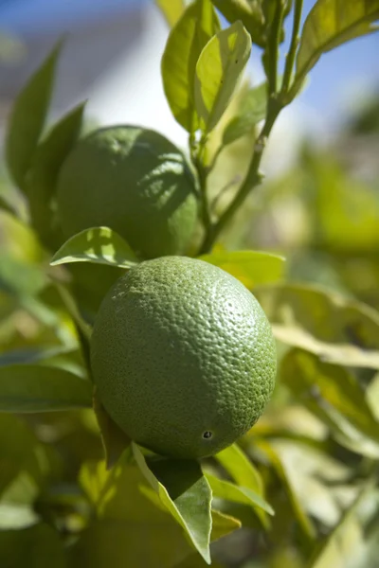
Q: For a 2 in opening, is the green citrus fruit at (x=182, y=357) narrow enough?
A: No
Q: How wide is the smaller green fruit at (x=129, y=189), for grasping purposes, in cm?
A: It's about 5.8 cm across.
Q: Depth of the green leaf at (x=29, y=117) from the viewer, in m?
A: It's 0.453 m away.
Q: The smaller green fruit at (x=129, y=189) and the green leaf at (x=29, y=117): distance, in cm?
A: Somewhere around 8.9 cm.
